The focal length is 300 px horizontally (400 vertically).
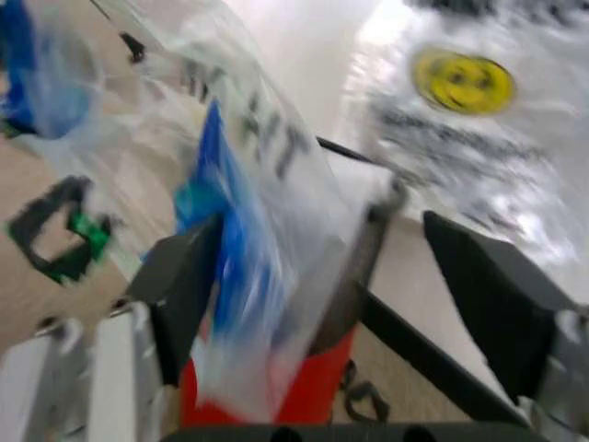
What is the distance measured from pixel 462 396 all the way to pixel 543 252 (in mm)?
208

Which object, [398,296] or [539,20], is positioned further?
[398,296]

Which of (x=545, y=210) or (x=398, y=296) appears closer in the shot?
(x=545, y=210)

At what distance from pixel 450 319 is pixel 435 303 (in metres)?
0.028

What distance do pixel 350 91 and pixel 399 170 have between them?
5.43 inches

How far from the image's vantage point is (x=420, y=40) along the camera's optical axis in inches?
17.30

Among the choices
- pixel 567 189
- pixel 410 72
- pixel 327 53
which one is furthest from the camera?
pixel 327 53

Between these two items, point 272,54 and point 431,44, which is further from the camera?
point 272,54

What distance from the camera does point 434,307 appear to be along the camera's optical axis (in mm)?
498

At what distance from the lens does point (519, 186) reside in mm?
394

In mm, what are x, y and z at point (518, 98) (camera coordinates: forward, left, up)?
(389, -298, 123)

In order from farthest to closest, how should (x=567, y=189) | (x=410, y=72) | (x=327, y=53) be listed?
1. (x=327, y=53)
2. (x=410, y=72)
3. (x=567, y=189)

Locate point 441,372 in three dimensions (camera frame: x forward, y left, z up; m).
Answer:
(0.495, -0.249, -0.185)

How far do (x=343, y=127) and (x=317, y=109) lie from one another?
0.449 feet

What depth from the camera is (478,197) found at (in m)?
0.419

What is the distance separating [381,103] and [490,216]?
20.0 centimetres

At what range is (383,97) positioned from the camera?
0.472 m

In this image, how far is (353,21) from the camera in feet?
1.857

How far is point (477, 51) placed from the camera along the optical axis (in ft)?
1.359

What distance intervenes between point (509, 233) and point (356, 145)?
237 millimetres

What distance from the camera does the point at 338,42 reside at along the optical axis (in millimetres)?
595

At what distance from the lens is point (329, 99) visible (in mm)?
619

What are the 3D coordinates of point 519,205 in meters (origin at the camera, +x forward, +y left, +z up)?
(0.395, -0.303, 0.018)
